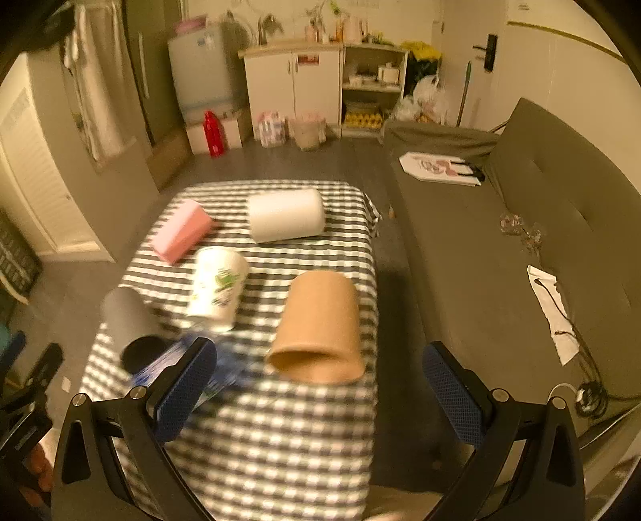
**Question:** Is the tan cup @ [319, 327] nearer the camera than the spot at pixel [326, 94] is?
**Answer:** Yep

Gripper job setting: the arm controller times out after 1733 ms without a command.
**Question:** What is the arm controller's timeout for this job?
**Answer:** 1733 ms

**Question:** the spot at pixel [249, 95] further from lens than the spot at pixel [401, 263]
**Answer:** Yep

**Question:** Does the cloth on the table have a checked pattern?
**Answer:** Yes, it does.

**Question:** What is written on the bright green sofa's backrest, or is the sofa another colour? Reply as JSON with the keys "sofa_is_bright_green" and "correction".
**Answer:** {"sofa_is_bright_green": false, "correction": "The sofa is a dull grey-brown, and no writing is visible on its backrest."}

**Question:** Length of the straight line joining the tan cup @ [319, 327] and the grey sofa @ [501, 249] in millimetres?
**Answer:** Looks like 714 mm.

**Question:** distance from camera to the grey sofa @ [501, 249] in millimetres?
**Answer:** About 616 mm from the camera.

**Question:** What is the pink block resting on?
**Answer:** The pink block is on the checked tablecloth.

